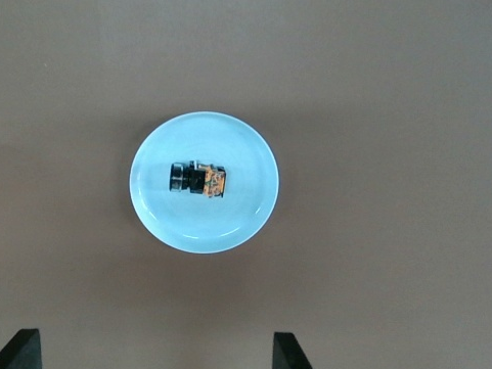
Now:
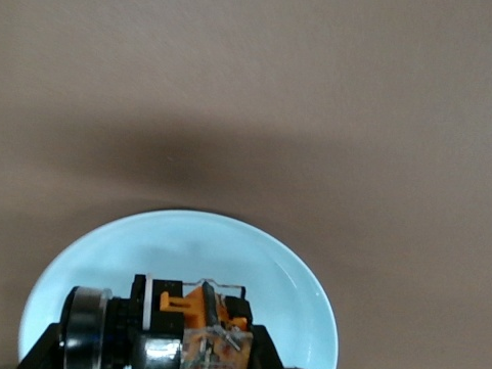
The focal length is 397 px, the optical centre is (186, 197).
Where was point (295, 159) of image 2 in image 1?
[237, 82]
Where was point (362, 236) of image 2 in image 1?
[278, 111]
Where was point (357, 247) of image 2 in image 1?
[277, 117]
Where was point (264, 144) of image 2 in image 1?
[221, 78]
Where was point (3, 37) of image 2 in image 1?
[98, 56]
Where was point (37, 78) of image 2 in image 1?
[115, 70]
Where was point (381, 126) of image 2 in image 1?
[272, 57]
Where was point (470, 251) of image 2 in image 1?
[333, 108]
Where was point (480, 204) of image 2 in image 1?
[331, 84]
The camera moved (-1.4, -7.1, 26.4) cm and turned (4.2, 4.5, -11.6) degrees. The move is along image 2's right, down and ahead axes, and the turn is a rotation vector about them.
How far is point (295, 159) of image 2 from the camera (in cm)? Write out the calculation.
Same point in image 1: (237, 82)
Lens distortion: small
With the camera's turn undone = (237, 82) rotated by (-4.2, -4.5, 11.6) degrees = (224, 123)
Disparity in x = 224 - 295 = -71 px
Pixels from centre = 224 - 186 = 38 px
Depth = (focal length × move right - pixels from centre × move ahead) / disparity = (397 × (-1.4) - 38 × 26.4) / (-71) = (-555.8 - 1003.2) / (-71) = -1559 / (-71) = 22.0 cm
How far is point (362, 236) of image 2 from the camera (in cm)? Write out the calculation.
Same point in image 1: (278, 111)
Lens distortion: small
With the camera's turn undone = (278, 111) rotated by (-4.2, -4.5, 11.6) degrees = (257, 158)
Disparity in x = 257 - 362 = -105 px
Pixels from centre = 257 - 186 = 71 px
Depth = (focal length × move right - pixels from centre × move ahead) / disparity = (397 × (-1.4) - 71 × 26.4) / (-105) = (-555.8 - 1874.4) / (-105) = -2430.2 / (-105) = 23.1 cm
